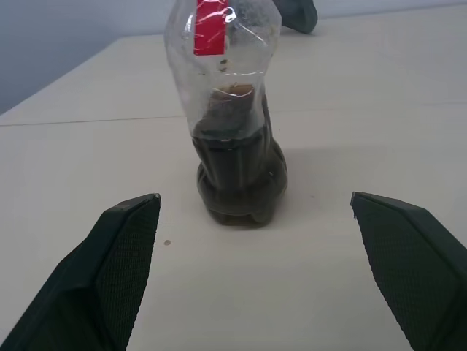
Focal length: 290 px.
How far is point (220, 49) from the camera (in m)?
0.12
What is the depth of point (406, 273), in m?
0.07
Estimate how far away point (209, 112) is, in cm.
13.0
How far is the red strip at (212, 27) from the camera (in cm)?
11.8
